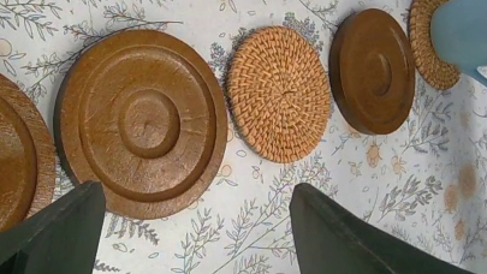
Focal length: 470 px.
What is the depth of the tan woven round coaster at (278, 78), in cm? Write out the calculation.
Actual span ≈ 9.6 cm
Edge pixels: (263, 29), (296, 159)
Span in pixels = √((296 − 263)² + (159 − 29)²) = 134 px
Distance from the camera = focal length × actual span / span in pixels = 470 × 9.6 / 134 = 33.7 cm
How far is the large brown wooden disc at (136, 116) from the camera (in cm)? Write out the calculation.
Actual span ≈ 10.7 cm
Edge pixels: (77, 62), (210, 183)
Span in pixels = √((210 − 77)² + (183 − 62)²) = 180 px
Distance from the camera = focal length × actual span / span in pixels = 470 × 10.7 / 180 = 27.9 cm
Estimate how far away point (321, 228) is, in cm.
11.5
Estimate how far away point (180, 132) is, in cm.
28.5
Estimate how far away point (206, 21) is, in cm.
30.8
